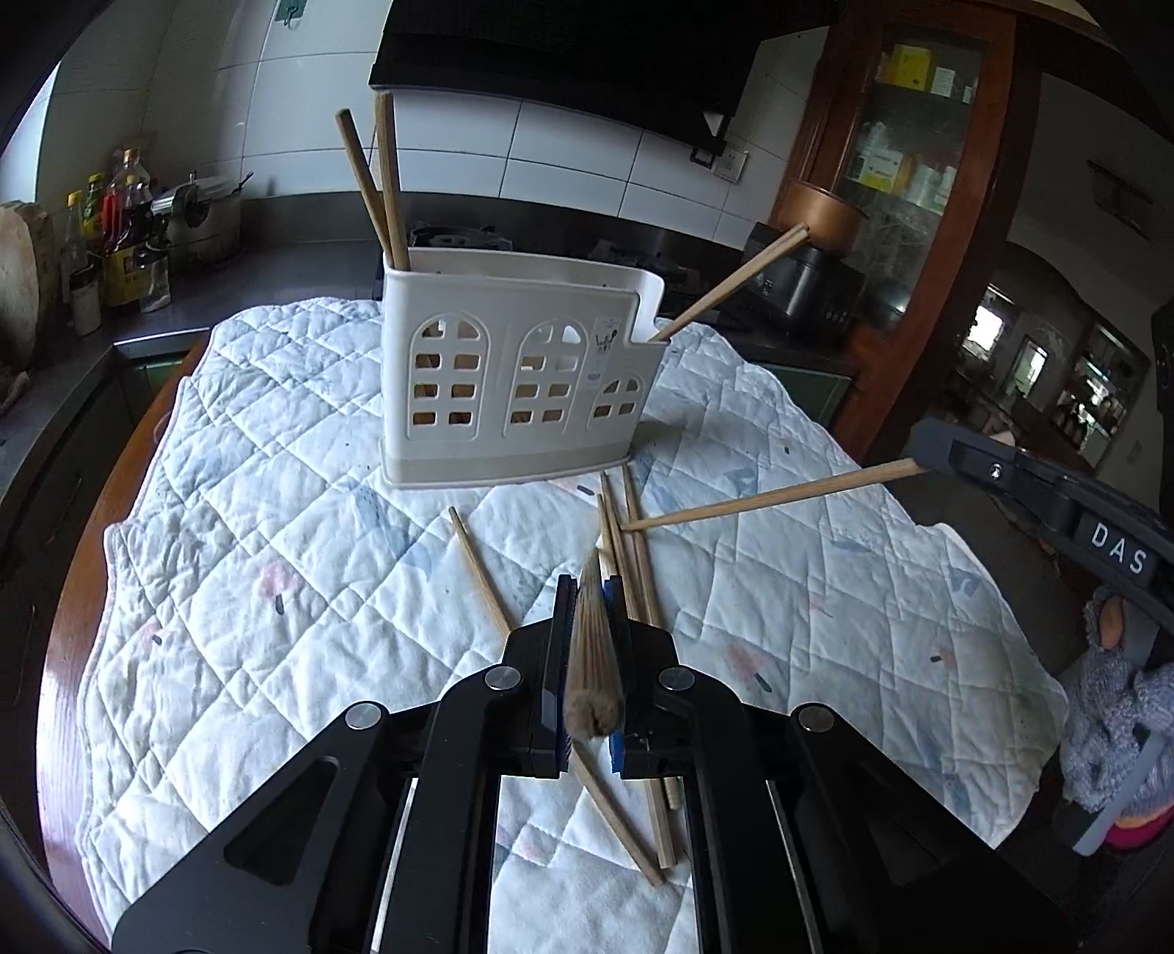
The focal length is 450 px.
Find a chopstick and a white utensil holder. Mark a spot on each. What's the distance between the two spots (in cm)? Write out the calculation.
Chopstick: pixel (792, 236), depth ~ 23.5 cm
White utensil holder: pixel (519, 365), depth ~ 25.9 cm
Offset across the image ~ 18.8 cm
Depth offset = 25.9 - 23.5 = 2.4 cm
Straight-line distance = sqrt(offset across the image**2 + depth offset**2) = sqrt(18.8**2 + 2.4**2) = 19.0 cm
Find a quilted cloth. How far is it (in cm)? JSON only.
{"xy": [279, 588], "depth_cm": 19.9}
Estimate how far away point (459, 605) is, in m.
0.23
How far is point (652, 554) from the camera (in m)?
0.29
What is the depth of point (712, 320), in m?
0.87
